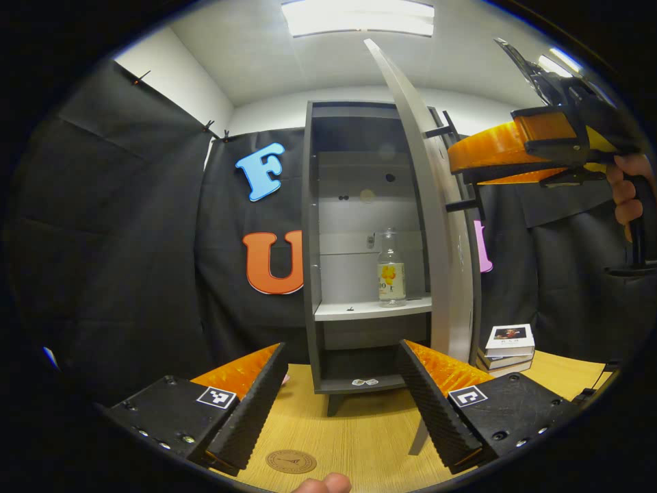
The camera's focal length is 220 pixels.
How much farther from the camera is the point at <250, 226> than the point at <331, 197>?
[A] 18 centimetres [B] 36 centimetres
[A] 18 centimetres
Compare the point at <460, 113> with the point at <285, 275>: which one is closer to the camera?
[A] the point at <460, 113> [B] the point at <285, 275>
[B] the point at <285, 275>
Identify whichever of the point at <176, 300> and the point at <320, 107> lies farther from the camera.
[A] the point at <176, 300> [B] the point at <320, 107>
[A] the point at <176, 300>
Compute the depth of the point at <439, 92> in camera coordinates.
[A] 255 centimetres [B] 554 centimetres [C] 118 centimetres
[C] 118 centimetres
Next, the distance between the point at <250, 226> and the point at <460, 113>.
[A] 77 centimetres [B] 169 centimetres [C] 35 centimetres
[B] 169 centimetres
